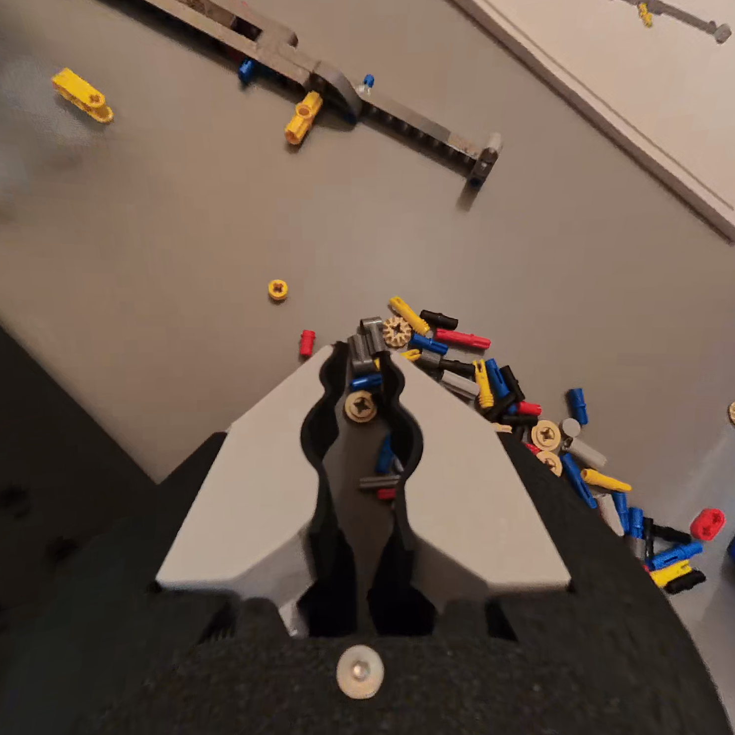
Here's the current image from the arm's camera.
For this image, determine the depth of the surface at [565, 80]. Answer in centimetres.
Close to 21.4 cm.
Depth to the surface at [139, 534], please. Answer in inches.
The depth is 2.7 in.
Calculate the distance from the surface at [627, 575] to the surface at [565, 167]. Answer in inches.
It comes to 7.9 in.
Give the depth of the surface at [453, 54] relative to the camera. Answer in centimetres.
Roughly 21.2 cm.
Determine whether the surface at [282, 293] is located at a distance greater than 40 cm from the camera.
No.
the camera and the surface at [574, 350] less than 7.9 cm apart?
No.
